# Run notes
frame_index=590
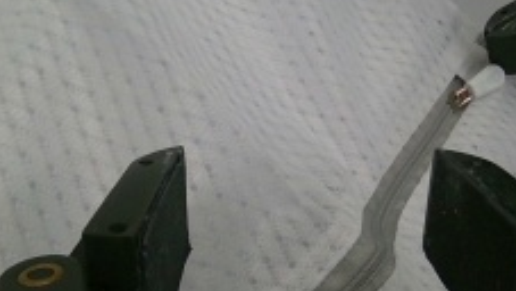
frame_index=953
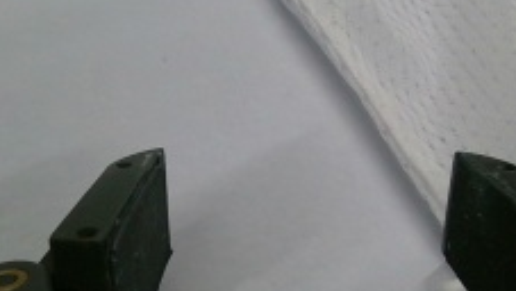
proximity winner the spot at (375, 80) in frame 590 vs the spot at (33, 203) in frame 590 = the spot at (33, 203) in frame 590
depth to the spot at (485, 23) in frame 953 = 22.3 cm
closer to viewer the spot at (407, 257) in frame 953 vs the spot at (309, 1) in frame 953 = the spot at (407, 257) in frame 953
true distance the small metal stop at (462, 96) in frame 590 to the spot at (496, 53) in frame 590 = 2.1 cm
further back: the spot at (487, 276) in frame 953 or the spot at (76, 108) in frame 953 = the spot at (76, 108) in frame 953
